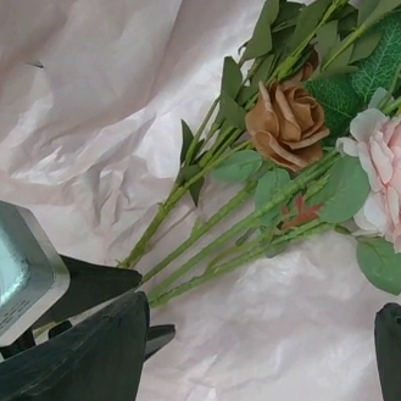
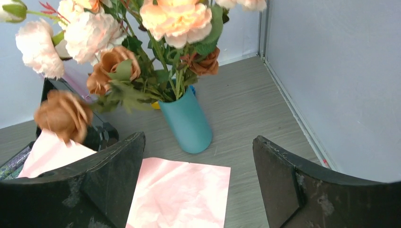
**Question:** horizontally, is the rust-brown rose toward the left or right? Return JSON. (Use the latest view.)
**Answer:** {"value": "left"}

